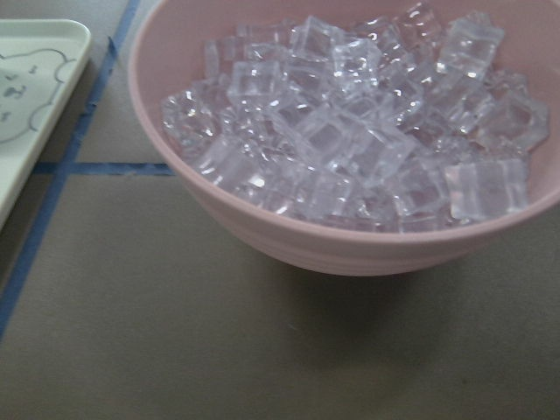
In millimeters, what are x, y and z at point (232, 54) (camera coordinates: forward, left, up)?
(230, 27, 89)

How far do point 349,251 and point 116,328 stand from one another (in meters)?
0.135

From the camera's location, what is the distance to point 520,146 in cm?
19.2

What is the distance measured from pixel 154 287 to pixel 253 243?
0.082 meters

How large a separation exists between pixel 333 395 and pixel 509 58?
19.0 centimetres

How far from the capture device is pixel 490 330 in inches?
8.00

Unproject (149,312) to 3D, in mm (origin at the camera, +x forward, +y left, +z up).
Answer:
(209, 67, -52)

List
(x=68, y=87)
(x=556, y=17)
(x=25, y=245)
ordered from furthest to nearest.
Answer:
(x=68, y=87) > (x=25, y=245) > (x=556, y=17)

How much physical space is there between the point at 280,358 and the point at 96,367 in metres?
0.088

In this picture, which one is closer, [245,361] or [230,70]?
[245,361]

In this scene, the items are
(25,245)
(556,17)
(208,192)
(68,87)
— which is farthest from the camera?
(68,87)

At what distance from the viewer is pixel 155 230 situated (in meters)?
0.236

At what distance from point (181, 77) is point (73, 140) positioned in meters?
0.111

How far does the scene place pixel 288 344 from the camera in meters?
0.200

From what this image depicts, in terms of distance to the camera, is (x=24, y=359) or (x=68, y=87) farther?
(x=68, y=87)

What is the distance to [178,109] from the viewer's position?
0.193 meters

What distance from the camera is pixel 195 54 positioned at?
0.223 m

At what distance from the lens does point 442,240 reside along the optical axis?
0.400 ft

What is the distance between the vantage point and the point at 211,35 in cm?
23.0

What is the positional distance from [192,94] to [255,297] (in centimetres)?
10.7

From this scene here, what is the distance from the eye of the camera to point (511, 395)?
187 mm

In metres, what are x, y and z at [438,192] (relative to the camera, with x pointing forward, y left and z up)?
(0.171, -0.066, 0.008)

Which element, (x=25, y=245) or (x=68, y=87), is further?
(x=68, y=87)
